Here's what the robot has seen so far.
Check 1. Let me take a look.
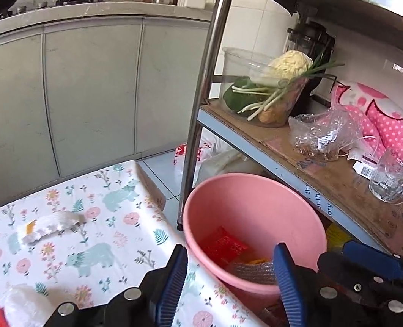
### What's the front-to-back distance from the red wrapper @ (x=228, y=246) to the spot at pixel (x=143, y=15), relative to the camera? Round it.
33 centimeters

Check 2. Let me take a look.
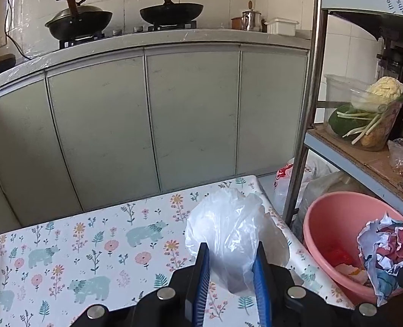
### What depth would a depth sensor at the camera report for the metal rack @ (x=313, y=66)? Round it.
52 centimeters

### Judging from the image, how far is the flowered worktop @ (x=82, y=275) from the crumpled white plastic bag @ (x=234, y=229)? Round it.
27 centimeters

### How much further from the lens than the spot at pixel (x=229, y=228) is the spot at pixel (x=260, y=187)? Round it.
30 centimeters

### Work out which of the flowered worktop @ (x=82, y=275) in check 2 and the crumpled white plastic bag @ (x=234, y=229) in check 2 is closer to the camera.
the crumpled white plastic bag

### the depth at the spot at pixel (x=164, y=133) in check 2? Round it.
99 centimeters

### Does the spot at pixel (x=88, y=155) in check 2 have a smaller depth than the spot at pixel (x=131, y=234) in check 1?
no

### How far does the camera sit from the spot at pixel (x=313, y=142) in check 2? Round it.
58 centimeters

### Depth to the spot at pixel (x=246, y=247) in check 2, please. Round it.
10 centimeters

